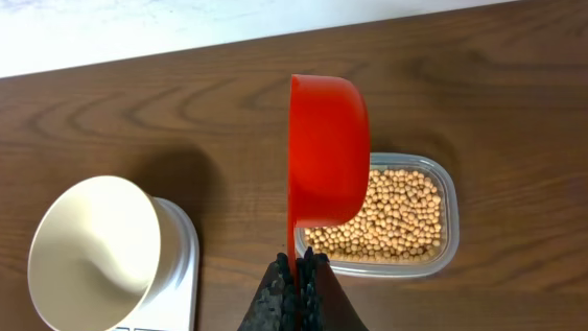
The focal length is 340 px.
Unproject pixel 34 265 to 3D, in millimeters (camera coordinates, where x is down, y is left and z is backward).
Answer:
(113, 291, -374)

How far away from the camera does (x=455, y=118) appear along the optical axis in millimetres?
414

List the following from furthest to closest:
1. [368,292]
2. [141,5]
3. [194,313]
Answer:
[141,5] → [194,313] → [368,292]

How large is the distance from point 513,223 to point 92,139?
0.590 meters

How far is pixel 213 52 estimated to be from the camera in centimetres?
52.3

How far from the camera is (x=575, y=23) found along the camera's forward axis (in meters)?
0.418

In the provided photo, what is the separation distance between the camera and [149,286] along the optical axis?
333 millimetres

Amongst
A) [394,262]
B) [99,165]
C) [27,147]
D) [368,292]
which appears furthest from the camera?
[27,147]

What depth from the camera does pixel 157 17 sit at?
0.465 meters

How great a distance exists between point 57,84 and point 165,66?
0.212 meters

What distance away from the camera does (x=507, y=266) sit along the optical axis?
36.0 cm

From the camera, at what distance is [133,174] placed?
495 millimetres

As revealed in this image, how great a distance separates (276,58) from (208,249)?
0.283 meters

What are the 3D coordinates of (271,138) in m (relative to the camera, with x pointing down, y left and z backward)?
(-0.037, 0.031, -0.462)

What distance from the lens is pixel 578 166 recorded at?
37.1cm

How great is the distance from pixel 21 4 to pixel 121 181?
0.960 feet

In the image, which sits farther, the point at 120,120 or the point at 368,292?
the point at 120,120

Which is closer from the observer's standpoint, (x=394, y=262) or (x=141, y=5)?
(x=394, y=262)

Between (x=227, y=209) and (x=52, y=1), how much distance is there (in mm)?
356

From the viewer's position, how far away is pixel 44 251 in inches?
15.15

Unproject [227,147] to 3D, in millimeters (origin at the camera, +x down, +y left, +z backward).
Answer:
(-25, 93, -472)

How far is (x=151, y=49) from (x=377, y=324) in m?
0.508
